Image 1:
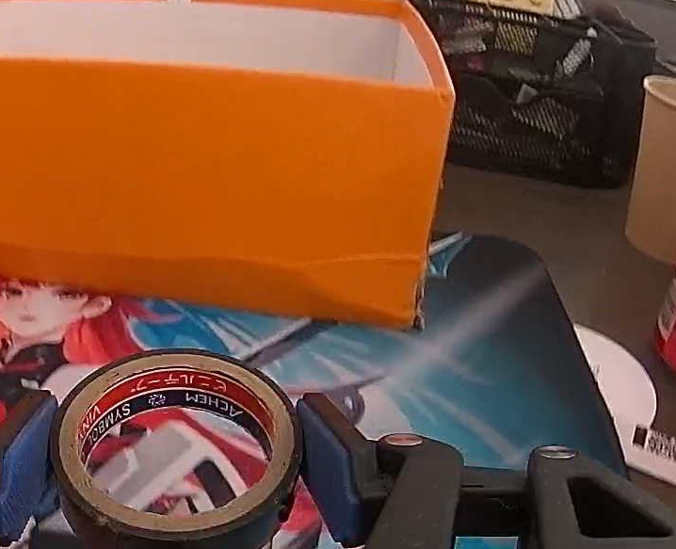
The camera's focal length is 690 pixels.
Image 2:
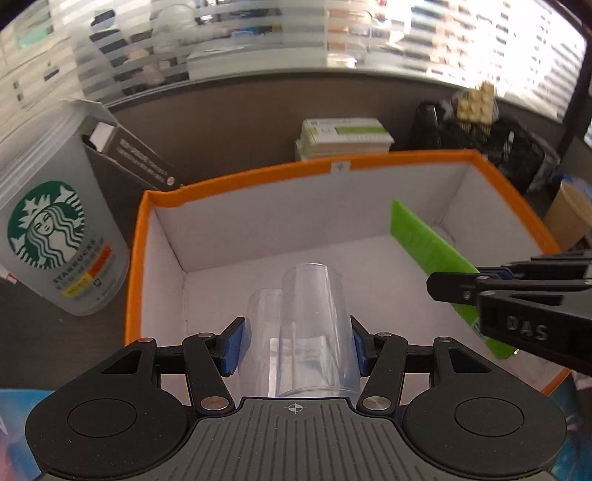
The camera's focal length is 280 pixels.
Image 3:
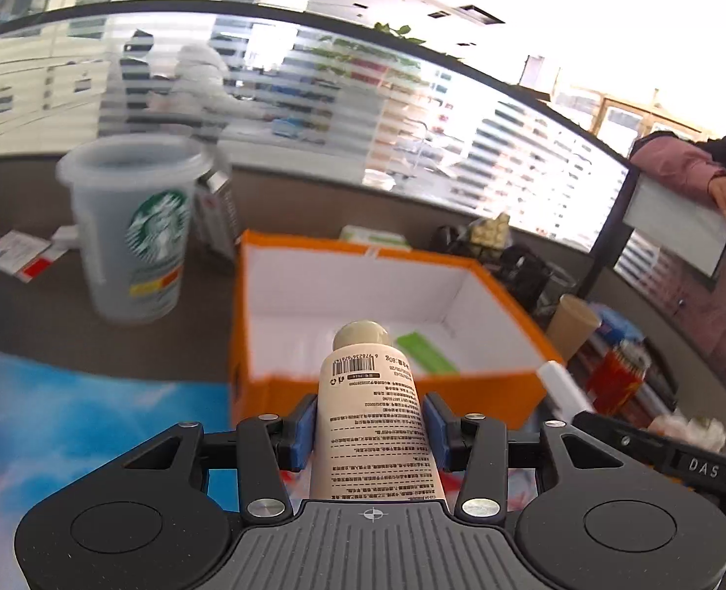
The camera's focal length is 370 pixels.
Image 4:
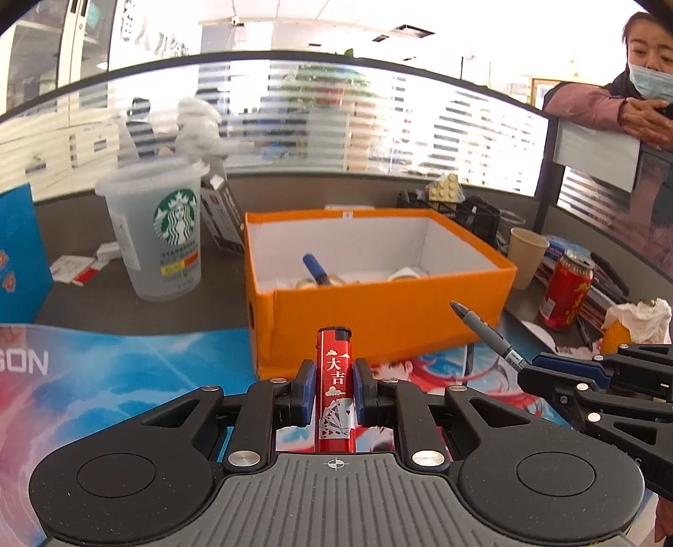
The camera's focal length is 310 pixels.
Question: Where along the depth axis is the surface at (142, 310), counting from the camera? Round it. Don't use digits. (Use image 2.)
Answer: Thirteen centimetres.

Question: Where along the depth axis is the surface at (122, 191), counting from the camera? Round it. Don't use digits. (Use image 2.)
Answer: Thirty-one centimetres.

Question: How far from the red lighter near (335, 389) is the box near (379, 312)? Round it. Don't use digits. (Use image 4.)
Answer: Fifteen centimetres.

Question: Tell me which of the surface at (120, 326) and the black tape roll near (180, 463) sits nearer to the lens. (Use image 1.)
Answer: The black tape roll near (180, 463).

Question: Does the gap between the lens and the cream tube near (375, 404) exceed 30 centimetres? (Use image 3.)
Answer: No.

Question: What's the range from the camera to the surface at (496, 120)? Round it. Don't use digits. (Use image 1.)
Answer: Forty-six centimetres.

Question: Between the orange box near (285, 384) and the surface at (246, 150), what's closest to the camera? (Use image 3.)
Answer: The orange box near (285, 384).

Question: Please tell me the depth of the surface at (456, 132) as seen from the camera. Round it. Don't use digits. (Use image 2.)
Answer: Twenty-five centimetres.

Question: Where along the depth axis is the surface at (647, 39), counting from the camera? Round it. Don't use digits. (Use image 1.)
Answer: Forty-six centimetres.

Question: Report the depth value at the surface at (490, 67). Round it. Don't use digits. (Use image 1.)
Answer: Forty-five centimetres.

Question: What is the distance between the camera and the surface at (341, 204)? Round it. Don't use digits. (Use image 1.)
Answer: Twenty-seven centimetres.

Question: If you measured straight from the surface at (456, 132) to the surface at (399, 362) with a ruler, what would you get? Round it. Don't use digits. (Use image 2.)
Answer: Twenty-eight centimetres.

